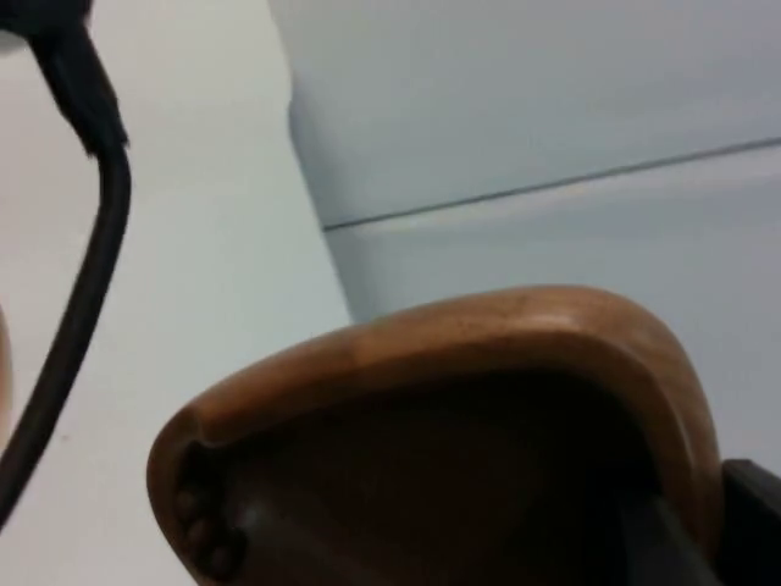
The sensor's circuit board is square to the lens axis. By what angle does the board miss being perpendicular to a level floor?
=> 34°
